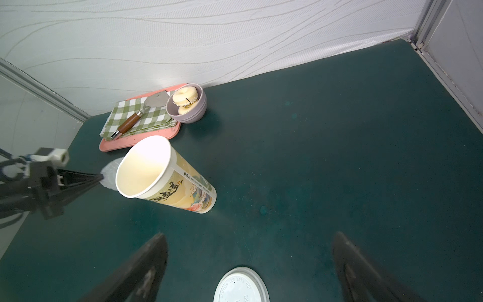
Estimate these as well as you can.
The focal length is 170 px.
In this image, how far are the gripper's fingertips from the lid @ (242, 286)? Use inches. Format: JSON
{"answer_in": 9.4}
